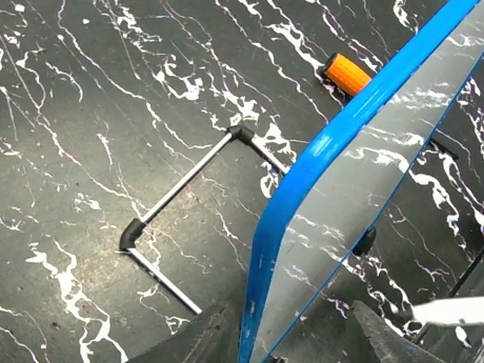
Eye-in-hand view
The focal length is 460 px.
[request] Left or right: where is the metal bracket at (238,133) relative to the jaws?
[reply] left
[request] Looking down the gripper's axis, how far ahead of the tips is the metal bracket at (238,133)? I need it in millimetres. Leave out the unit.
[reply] 266
